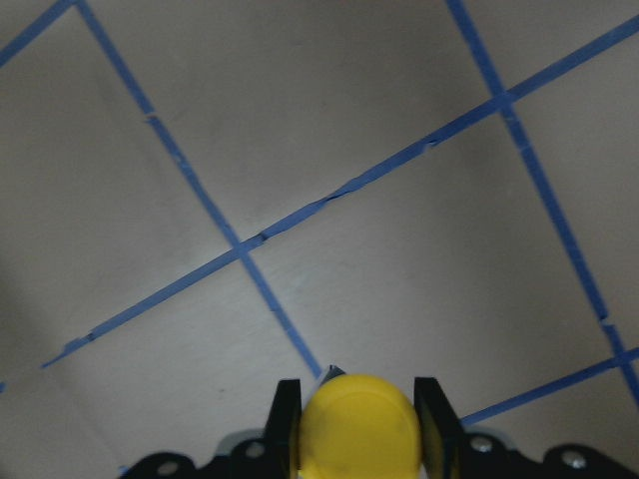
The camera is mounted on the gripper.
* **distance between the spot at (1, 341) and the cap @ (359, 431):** 46.9 centimetres
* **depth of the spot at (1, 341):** 46.3 centimetres
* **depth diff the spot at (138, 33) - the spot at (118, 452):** -12.7 centimetres
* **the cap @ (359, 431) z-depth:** 14.0 centimetres
